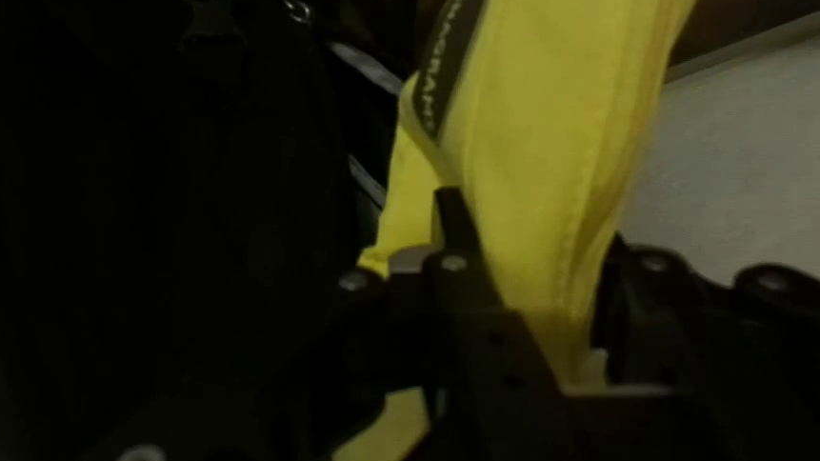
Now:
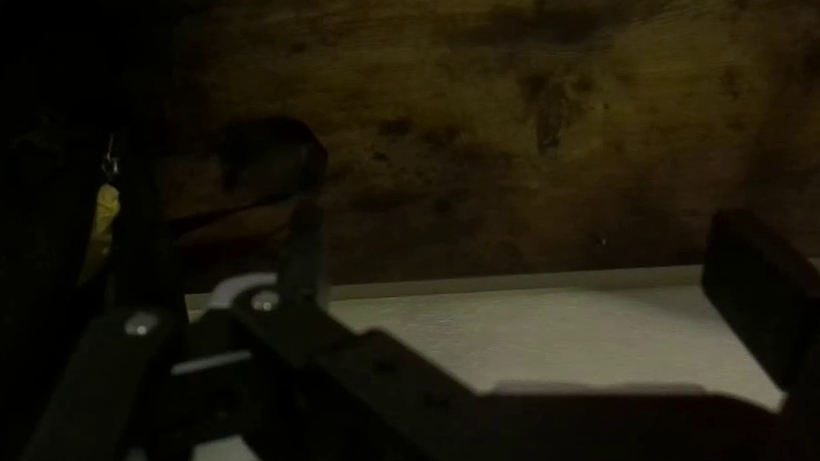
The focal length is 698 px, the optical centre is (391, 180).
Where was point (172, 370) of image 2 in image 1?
on the gripper
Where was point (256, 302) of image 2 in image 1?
on the gripper
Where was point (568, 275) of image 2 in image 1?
[747, 42]
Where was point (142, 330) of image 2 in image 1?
on the gripper
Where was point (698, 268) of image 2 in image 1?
out of view
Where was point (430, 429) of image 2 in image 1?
on the gripper
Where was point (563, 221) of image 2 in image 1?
out of view
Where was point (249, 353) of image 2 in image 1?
on the gripper
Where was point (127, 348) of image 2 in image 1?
on the gripper
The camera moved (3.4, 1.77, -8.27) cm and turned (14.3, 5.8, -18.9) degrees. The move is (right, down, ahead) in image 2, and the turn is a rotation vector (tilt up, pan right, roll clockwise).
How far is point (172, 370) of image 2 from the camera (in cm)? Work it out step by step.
In image 1: it moves with the camera, so can't triangulate
Estimated depth ~ 10.4 cm
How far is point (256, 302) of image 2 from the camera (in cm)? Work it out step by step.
In image 1: it moves with the camera, so can't triangulate
Estimated depth ~ 11.4 cm
